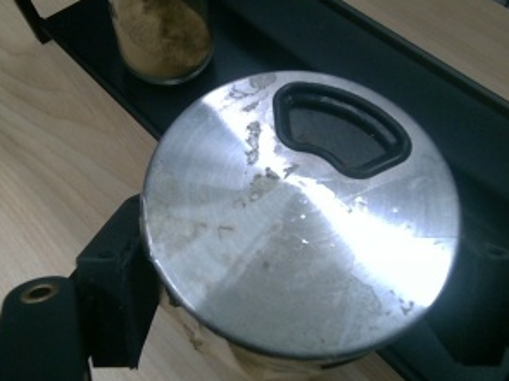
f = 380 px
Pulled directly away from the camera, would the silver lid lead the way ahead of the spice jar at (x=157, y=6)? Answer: No.
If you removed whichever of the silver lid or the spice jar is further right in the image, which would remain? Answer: The spice jar.
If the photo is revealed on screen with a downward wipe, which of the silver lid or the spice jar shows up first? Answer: The spice jar.
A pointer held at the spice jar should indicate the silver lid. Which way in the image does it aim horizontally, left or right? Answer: Right.
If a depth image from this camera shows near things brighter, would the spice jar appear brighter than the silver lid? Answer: No.
